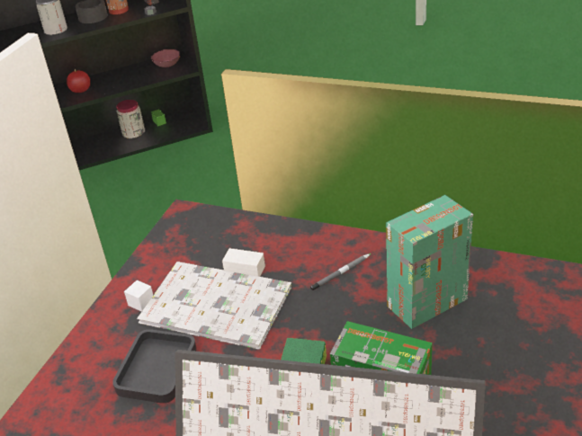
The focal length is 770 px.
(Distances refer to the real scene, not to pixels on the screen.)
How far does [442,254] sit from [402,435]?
32.8cm

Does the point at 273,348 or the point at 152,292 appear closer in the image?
the point at 273,348

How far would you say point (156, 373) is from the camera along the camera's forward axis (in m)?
1.107

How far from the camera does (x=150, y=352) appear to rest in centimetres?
114.0

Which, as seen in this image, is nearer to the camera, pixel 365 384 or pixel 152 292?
pixel 365 384

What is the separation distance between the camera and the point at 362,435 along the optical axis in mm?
841

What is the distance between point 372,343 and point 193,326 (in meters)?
0.290

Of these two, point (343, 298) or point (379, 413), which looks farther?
point (343, 298)

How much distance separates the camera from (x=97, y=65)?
2.783m

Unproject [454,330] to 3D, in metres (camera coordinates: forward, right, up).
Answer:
(1.131, 0.237, -0.163)

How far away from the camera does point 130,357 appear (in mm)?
1125

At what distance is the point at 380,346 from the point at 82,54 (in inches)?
81.21

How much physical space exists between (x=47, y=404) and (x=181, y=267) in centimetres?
31.5

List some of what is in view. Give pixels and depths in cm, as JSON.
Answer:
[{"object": "box", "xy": [428, 260], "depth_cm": 107.8}, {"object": "pen", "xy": [338, 271], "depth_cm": 124.1}, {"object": "tray", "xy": [151, 366], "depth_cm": 111.9}, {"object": "book", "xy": [216, 304], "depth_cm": 120.2}]

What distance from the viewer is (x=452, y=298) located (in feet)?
3.793

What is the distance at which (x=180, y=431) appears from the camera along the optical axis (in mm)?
889

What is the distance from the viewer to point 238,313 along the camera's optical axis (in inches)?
46.53

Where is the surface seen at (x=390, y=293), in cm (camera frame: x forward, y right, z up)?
(115.3, 14.8, -11.2)
